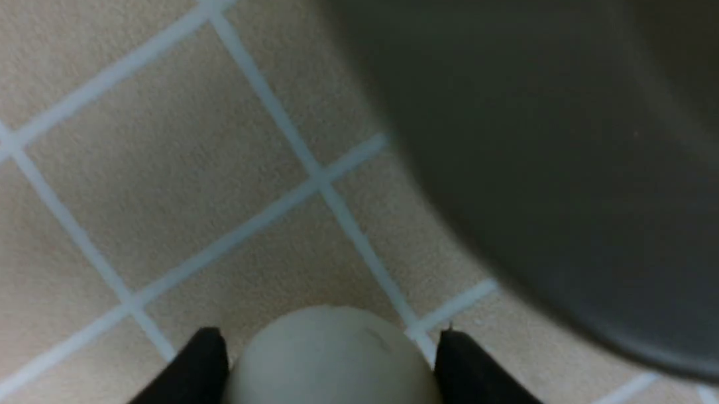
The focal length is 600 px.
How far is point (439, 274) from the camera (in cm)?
13.3
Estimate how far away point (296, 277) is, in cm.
13.0
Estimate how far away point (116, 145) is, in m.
0.124
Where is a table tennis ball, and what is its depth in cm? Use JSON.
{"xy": [331, 393], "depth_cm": 9.5}
